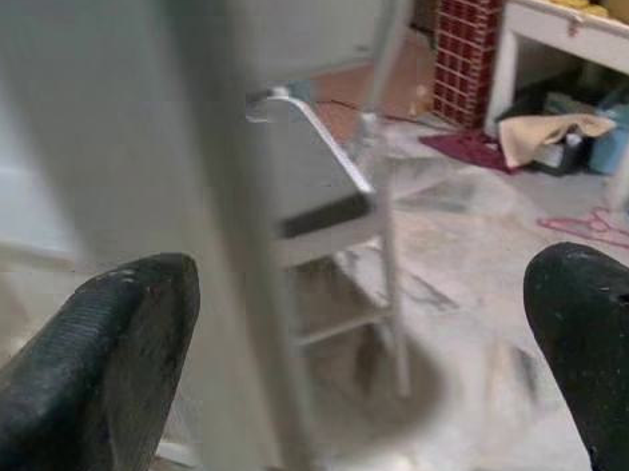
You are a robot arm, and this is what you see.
* **farther object (the point at (x=365, y=171) | the point at (x=202, y=188)):** The point at (x=365, y=171)
* **the point at (x=625, y=136) depth (from camera):** 1245 mm
* **depth of the point at (x=509, y=26):** 1341 mm
* **measured depth of the point at (x=362, y=130):** 758 mm
* **depth reading for the point at (x=620, y=218):** 1242 mm
* **3D distance between the point at (x=365, y=171) and the point at (x=373, y=11):** 301 mm
* **estimated 3D distance, the point at (x=362, y=130) to the point at (x=625, y=136):** 829 mm
* **the point at (x=373, y=11) depth (from camera):** 521 mm
